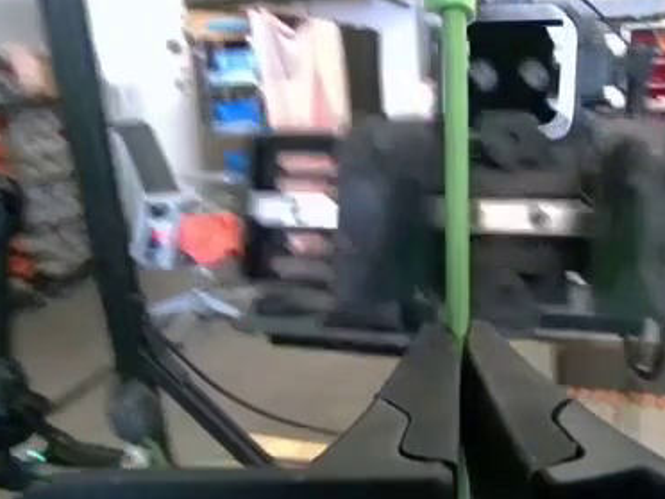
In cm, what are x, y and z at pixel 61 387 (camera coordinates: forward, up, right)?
(286.4, -64.7, -126.0)

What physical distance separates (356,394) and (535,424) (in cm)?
263.1

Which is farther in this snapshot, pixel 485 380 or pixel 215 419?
pixel 215 419

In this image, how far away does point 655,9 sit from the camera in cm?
458.6

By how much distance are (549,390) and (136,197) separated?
320.5 cm

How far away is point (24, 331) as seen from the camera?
3.571 metres

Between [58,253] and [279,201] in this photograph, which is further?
[58,253]

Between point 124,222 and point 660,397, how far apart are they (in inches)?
96.89

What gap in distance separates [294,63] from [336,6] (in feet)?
3.687

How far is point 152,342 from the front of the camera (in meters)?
0.660

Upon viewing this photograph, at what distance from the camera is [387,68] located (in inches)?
213.32

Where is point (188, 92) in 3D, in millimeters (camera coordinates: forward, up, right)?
(4741, 1248, -1123)

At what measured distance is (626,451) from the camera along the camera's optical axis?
0.057 metres

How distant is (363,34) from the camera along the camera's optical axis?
518.8 cm

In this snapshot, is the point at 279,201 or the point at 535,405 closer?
the point at 535,405

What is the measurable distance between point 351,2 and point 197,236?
10.255 feet

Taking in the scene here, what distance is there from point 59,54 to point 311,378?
235.5 centimetres

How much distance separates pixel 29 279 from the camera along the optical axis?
399.5 centimetres

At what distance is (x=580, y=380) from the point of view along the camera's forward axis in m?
2.373

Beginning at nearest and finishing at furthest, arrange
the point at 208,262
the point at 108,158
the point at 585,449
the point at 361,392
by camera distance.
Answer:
the point at 585,449
the point at 108,158
the point at 361,392
the point at 208,262

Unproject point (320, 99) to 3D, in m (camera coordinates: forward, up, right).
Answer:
(4.654, 1.198, -0.080)

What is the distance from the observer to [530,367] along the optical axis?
3.18 inches

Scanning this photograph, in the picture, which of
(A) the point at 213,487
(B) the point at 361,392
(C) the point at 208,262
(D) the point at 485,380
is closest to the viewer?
(A) the point at 213,487
